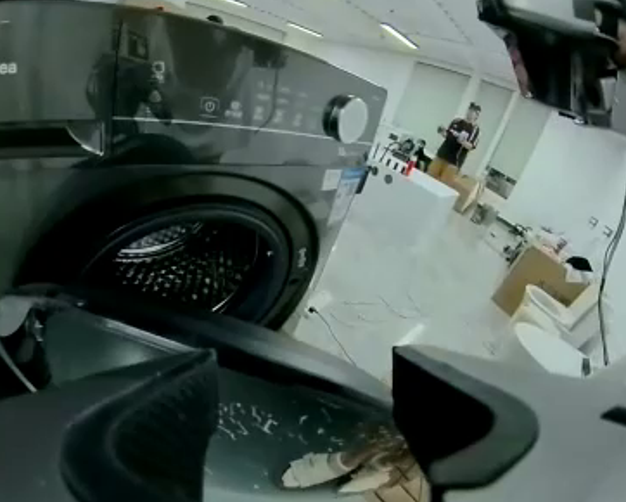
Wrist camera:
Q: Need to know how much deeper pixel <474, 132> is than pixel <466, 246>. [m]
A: approx. 1.48 meters
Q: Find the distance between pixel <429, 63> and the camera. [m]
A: approx. 5.01 meters
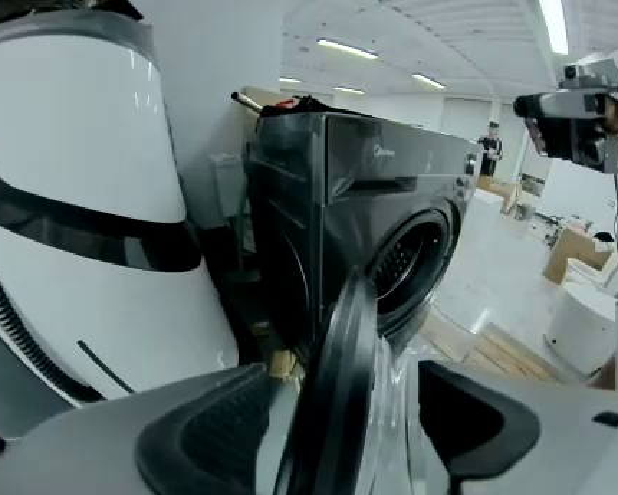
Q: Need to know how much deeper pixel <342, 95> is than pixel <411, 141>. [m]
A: approx. 5.55 meters
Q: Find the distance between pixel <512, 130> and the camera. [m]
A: approx. 3.78 meters
